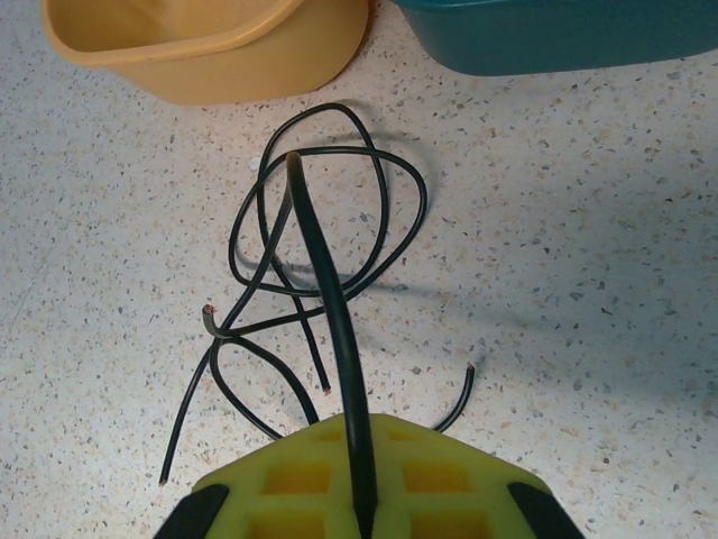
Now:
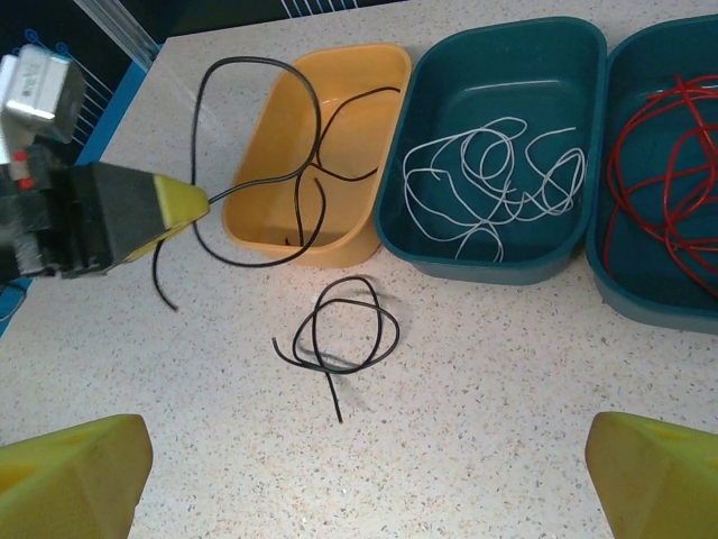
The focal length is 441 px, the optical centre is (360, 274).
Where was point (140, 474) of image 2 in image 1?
on the gripper
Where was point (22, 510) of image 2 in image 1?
on the gripper
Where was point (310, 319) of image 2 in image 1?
[252, 199]
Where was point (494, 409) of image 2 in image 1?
[645, 324]
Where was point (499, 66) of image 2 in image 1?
out of view
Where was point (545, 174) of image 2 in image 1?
out of view
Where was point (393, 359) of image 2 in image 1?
[418, 252]
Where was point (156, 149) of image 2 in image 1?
out of view
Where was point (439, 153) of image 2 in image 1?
out of view
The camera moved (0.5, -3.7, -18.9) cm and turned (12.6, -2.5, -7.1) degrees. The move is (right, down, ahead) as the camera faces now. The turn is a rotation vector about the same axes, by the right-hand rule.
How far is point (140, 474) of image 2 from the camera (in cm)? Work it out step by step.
Same point in image 1: it moves with the camera, so can't triangulate
Depth ≈ 9.1 cm
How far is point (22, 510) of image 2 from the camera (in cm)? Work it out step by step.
Same point in image 1: it moves with the camera, so can't triangulate
Depth ≈ 6.1 cm
